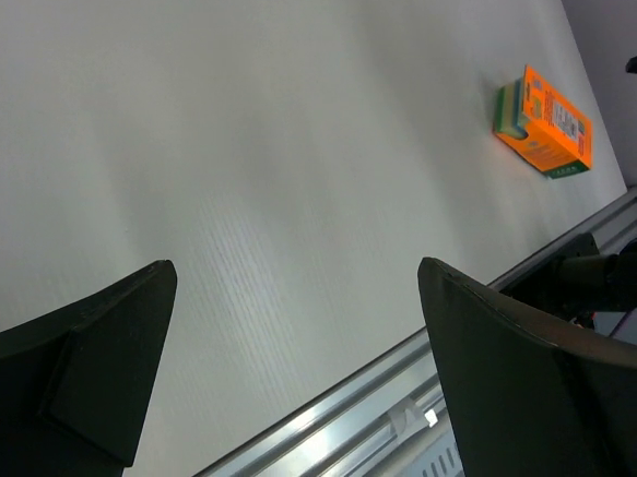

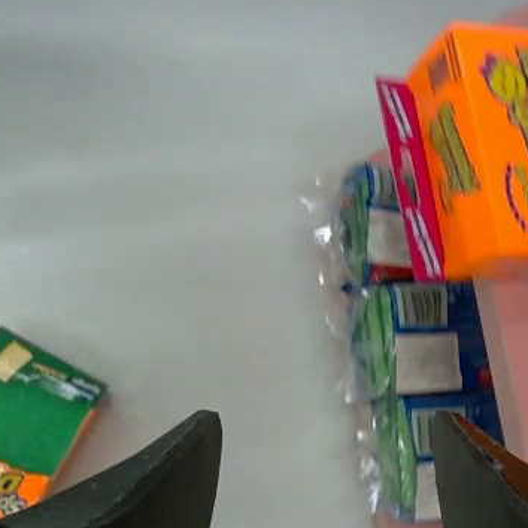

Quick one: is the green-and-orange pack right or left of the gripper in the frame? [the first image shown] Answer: right
